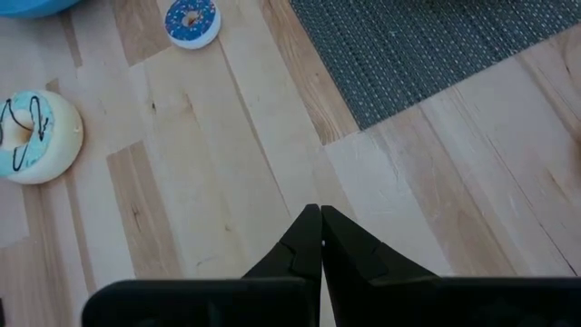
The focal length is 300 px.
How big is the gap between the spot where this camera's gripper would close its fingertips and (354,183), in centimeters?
11.5

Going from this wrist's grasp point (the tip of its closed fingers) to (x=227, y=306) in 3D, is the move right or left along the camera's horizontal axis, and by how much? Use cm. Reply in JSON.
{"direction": "left", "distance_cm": 1.8}

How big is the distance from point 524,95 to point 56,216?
0.39 meters

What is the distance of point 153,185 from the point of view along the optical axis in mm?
246

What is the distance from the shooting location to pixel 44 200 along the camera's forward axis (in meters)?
0.26

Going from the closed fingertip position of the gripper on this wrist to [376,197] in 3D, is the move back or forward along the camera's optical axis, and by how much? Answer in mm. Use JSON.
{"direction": "forward", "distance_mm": 104}

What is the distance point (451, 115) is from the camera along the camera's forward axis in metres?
0.22

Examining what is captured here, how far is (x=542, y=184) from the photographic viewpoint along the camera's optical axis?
0.646ft

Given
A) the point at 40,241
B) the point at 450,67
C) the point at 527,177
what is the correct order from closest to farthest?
the point at 527,177, the point at 450,67, the point at 40,241

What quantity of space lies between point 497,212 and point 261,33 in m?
0.23

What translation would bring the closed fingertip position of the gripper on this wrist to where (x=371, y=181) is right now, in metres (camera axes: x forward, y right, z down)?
(0.107, 0.049, -0.007)

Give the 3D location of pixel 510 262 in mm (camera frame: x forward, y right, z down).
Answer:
(191, 144, 64)

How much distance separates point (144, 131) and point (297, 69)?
14.3 cm

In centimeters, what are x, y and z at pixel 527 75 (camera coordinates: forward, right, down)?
(21.2, 17.2, -6.5)

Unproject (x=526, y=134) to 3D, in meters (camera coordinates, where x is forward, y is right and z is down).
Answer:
(0.205, 0.166, -0.022)

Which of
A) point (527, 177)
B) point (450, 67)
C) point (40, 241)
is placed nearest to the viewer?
point (527, 177)

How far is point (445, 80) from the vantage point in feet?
0.73

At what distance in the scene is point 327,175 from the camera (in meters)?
0.22

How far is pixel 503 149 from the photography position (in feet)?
0.67

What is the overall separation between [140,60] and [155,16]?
46mm

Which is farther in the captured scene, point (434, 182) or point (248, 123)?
point (248, 123)

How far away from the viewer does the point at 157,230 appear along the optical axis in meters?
0.24

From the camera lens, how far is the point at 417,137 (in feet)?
0.71

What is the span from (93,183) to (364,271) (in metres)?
0.27

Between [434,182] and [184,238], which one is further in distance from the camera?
[184,238]

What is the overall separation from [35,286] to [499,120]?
1.282ft

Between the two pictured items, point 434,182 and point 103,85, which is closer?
point 434,182
